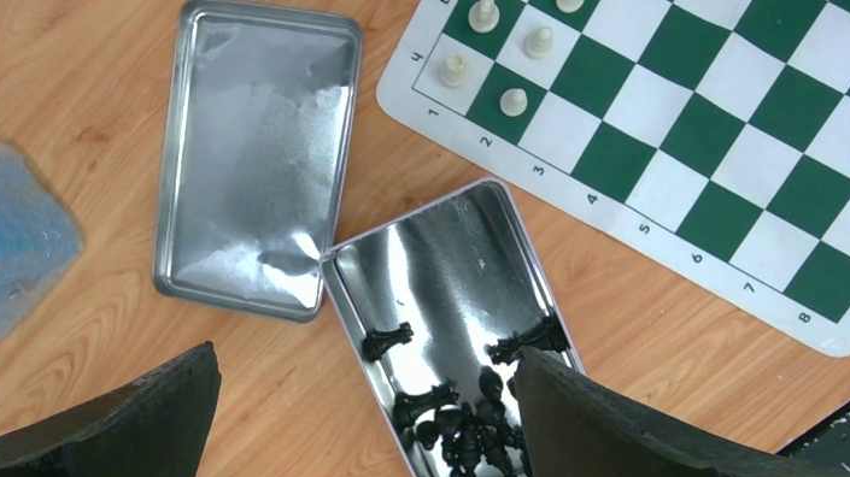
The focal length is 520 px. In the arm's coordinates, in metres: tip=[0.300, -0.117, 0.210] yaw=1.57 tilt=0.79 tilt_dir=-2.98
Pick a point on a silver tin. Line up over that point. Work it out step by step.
Silver tin: pixel (267, 59)
Spot straight below the gripper: (414, 288)
Gap right in the image ≈ -0.096 m
Gap up in the image ≈ 0.145 m
Image right, in the arm's axes = (cos(yaw), sin(yaw)) = (cos(1.57), sin(1.57)) = (0.001, 1.000)
Image up, in the arm's axes = (-sin(yaw), cos(yaw)) = (-1.000, 0.001)
Move = gap right × image right + gap up × image up = -0.096 × (0.001, 1.000) + 0.145 × (-1.000, 0.001) = (-0.145, -0.096) m
Goal = tip + move = (0.300, -0.117) + (-0.145, -0.096) = (0.155, -0.213) m
Length of the move = √((-0.145)² + (-0.096)²) = 0.174 m
Lined up to begin with (within 0.02 m)? 0.174 ≥ 0.02, so no
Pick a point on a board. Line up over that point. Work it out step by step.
Board: pixel (690, 137)
Spot straight below the gripper: (414, 288)
Gap right in the image ≈ 0.163 m
Gap up in the image ≈ 0.094 m
Image right, in the arm's axes = (cos(yaw), sin(yaw)) = (cos(1.57), sin(1.57)) = (0.001, 1.000)
Image up, in the arm's axes = (-sin(yaw), cos(yaw)) = (-1.000, 0.001)
Move = gap right × image right + gap up × image up = 0.163 × (0.001, 1.000) + 0.094 × (-1.000, 0.001) = (-0.094, 0.163) m
Goal = tip + move = (0.300, -0.117) + (-0.094, 0.163) = (0.206, 0.046) m
Length of the move = √((-0.094)² + 0.163²) = 0.188 m
Lined up to begin with (within 0.02 m)? 0.188 ≥ 0.02, so no
